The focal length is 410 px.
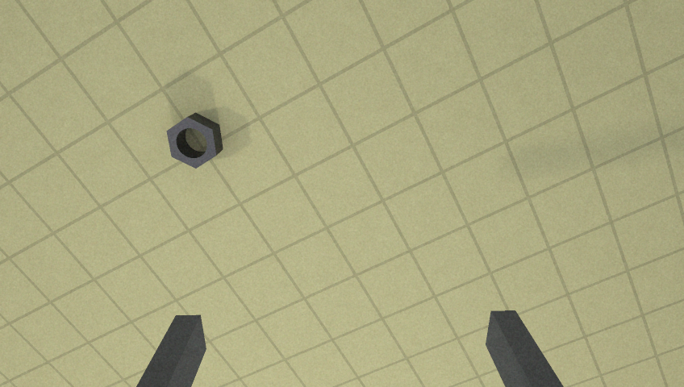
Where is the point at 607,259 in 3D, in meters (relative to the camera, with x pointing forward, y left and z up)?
(0.198, -0.129, -0.032)

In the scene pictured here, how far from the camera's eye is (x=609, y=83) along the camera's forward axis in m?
0.169

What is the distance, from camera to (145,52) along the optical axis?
0.168 m

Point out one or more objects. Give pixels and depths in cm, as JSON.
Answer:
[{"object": "nut", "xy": [185, 149], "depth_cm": 17.7}]

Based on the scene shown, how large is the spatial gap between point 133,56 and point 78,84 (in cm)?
2.8

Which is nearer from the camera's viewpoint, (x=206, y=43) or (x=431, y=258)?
(x=206, y=43)

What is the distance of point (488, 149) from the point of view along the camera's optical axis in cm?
18.0

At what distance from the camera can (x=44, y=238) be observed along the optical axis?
0.200 metres

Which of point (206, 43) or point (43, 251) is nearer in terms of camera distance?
point (206, 43)

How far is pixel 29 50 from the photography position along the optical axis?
0.168 meters

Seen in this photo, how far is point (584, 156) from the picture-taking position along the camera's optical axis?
18.0 cm

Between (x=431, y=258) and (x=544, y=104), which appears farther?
(x=431, y=258)

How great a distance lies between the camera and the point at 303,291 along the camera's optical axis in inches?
8.21

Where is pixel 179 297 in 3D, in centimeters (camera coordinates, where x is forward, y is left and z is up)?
(21.1, 8.4, -5.4)

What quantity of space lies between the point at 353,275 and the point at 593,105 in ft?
0.429

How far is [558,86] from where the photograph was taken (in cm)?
17.0

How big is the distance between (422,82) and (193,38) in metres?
0.095

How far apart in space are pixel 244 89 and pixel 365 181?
66 millimetres
